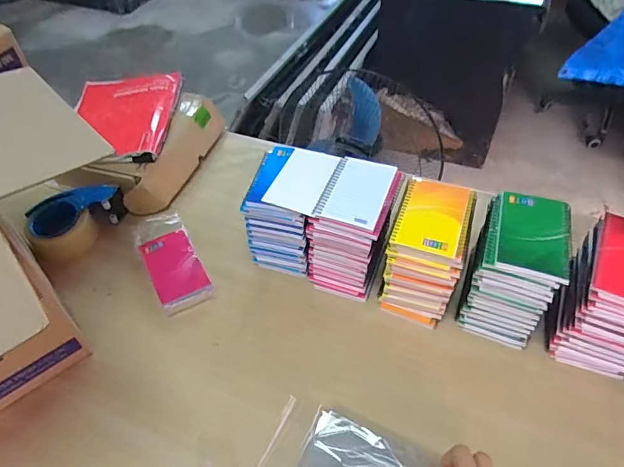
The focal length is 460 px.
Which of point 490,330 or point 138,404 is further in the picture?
point 490,330

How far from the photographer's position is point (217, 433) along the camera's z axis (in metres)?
0.585

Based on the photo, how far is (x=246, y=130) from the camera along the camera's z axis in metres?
2.477

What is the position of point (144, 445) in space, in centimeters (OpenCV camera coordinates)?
(-21.5, 27.2, 57.9)

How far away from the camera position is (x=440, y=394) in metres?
0.641

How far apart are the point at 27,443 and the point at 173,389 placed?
193mm

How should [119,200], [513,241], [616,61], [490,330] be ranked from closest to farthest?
[513,241]
[490,330]
[119,200]
[616,61]

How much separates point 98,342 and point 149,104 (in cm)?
56.1

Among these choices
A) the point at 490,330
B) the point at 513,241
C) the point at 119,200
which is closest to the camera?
the point at 513,241

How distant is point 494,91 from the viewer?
7.686 feet

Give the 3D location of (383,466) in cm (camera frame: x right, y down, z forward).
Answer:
(8.8, 29.0, 57.4)

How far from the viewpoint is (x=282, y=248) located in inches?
29.20

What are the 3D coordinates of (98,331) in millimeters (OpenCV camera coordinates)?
(-330, 151, 696)

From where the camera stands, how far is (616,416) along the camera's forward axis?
60.4 centimetres

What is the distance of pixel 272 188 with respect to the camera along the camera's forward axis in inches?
27.30

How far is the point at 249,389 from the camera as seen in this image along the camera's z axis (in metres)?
0.619

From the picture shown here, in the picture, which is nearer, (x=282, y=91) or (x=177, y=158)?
(x=177, y=158)

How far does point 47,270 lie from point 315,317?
491mm

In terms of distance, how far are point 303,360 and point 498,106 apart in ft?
6.960

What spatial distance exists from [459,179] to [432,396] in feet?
6.702

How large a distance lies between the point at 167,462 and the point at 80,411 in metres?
0.146

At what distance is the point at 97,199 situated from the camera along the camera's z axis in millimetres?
831

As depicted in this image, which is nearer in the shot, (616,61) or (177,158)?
(177,158)
